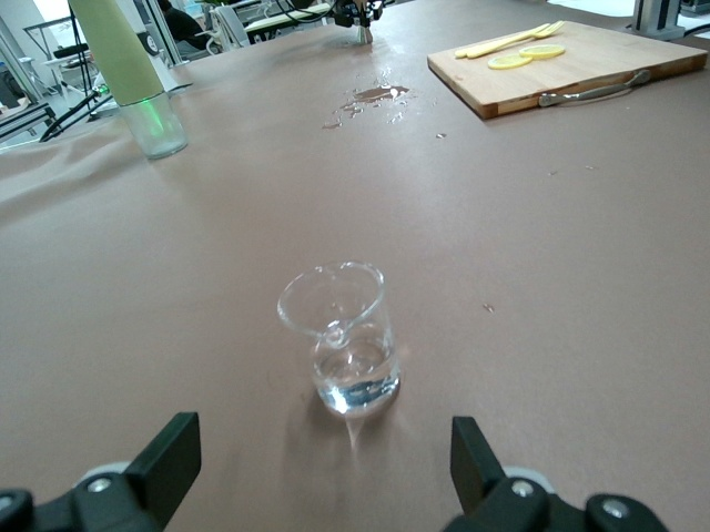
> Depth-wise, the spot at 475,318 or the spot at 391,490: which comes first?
spot at 391,490
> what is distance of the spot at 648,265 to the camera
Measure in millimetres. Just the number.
237
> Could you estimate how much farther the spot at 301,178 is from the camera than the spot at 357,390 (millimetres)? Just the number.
252
